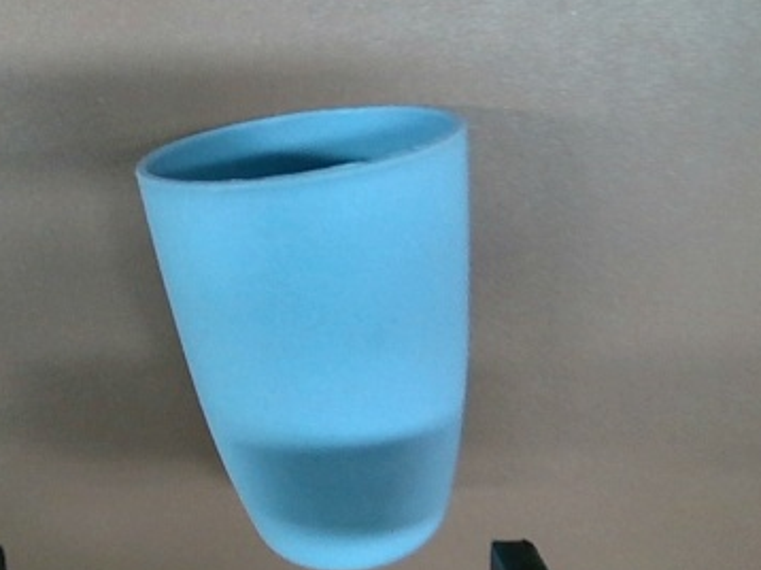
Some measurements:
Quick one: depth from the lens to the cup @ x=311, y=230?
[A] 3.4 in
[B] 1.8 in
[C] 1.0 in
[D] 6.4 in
D
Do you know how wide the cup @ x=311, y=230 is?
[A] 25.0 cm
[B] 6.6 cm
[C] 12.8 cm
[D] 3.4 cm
B
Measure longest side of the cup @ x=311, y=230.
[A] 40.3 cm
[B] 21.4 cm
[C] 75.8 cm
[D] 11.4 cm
D
